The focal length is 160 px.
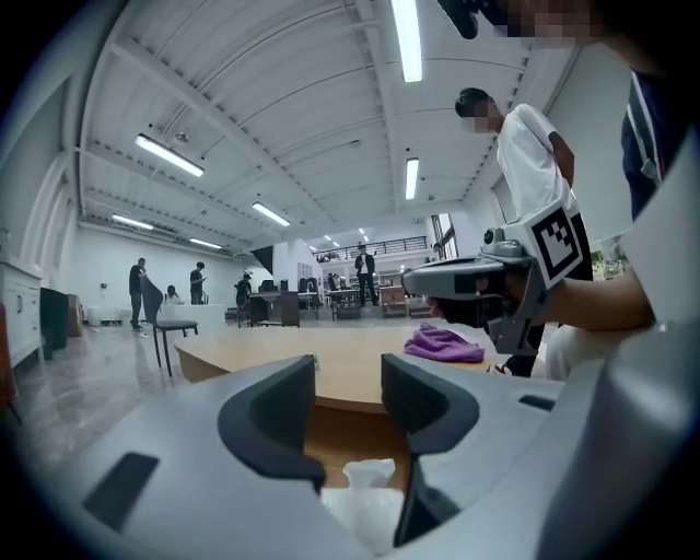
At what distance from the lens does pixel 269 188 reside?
2.999m

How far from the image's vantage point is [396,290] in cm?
396.0

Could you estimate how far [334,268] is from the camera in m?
4.942

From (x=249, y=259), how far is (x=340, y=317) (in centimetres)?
363.3

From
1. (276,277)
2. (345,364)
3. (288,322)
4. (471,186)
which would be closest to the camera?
(345,364)

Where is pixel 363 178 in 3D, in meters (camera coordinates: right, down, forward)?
(0.330, -1.972, 3.033)

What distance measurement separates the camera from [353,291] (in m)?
4.202

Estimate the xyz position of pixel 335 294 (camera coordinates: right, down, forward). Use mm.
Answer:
(-320, 476, 4360)

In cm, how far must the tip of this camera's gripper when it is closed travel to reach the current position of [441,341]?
29.8

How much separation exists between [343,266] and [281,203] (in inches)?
94.68

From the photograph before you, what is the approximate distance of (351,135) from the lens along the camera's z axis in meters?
1.985

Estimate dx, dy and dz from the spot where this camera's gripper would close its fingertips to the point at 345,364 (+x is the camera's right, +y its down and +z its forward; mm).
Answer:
(-12, 123, 199)

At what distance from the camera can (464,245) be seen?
426.9 centimetres

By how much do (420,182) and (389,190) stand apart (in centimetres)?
70.4

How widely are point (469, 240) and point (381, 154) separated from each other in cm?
334.3

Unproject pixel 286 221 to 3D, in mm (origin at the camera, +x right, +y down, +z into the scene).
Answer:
(-1535, -1393, 3906)

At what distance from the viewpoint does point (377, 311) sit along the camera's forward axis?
13.634ft

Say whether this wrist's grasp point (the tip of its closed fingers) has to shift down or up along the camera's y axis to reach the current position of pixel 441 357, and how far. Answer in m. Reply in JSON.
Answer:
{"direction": "down", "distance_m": 0.098}

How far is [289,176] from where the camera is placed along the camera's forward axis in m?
2.697

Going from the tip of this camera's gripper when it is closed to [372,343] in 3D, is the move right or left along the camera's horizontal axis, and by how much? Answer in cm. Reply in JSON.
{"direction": "right", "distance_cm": 6.3}

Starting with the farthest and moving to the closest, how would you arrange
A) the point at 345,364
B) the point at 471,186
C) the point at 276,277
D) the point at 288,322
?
the point at 276,277 > the point at 471,186 > the point at 288,322 > the point at 345,364

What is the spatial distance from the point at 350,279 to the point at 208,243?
4459 millimetres

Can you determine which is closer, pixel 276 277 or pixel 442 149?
pixel 442 149

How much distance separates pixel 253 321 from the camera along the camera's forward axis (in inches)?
105.16

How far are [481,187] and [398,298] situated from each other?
10.666 ft

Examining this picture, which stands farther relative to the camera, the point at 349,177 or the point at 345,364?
the point at 349,177

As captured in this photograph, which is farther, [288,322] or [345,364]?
[288,322]
